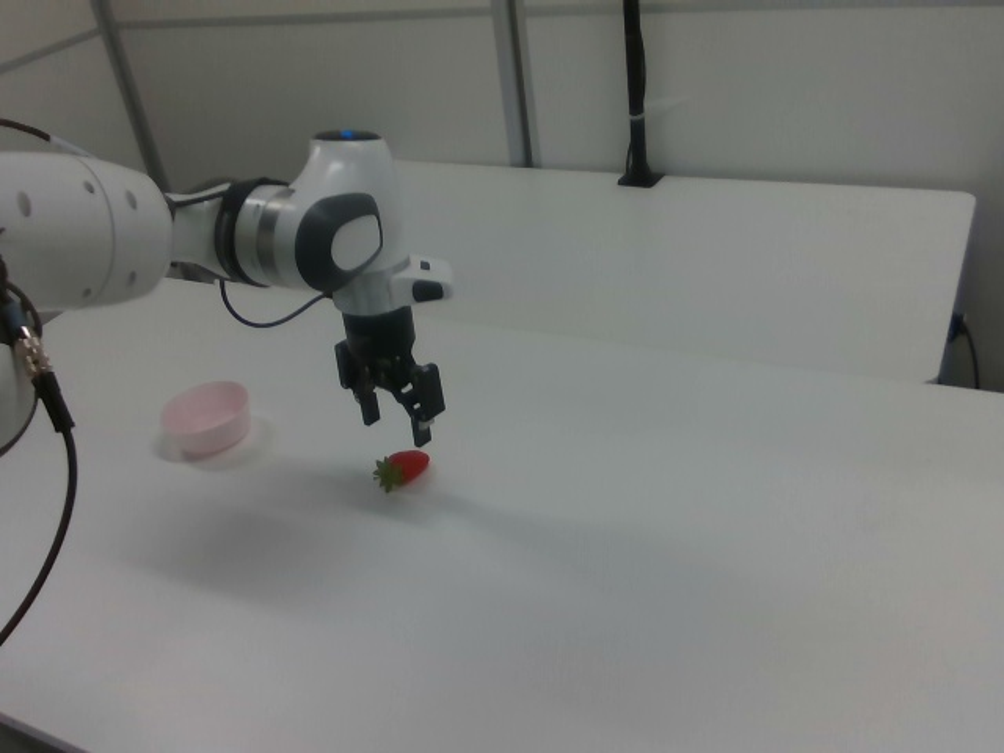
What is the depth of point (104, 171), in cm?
66.9
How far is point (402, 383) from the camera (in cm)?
104.6
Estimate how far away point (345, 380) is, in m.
1.11
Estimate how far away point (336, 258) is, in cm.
87.8
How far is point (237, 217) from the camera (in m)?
0.89
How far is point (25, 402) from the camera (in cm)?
56.3
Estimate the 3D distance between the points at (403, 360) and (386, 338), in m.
0.04
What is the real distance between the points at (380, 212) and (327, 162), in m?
0.07
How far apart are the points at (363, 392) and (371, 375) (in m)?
0.04
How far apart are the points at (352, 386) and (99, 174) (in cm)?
49.0
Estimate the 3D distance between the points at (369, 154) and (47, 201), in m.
0.36
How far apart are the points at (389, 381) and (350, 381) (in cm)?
8.8
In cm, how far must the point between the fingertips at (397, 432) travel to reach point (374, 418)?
4.1
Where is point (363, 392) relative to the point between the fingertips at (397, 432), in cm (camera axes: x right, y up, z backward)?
-3.9, 4.6, 0.7
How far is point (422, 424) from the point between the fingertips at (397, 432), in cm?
6.2
